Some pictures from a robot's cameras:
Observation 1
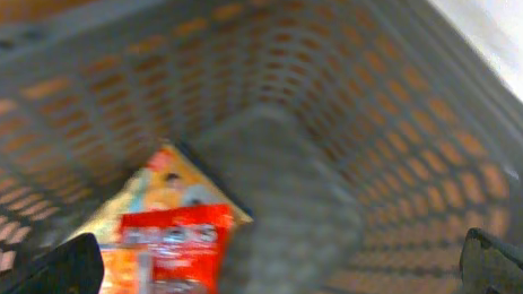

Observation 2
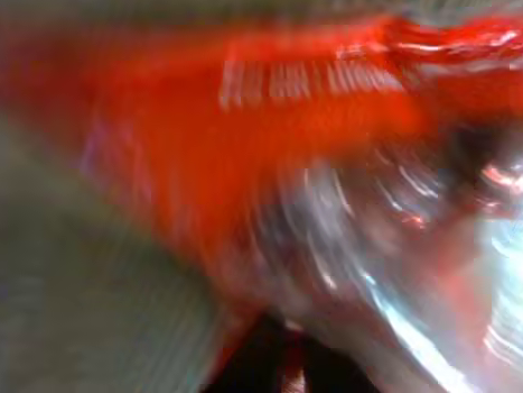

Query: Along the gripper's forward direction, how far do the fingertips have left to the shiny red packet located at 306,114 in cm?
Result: 3.3cm.
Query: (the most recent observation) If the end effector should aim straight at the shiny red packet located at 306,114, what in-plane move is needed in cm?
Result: 0.4cm to the right, then 4.7cm up.
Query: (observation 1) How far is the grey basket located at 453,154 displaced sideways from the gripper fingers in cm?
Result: 14.4cm to the right.
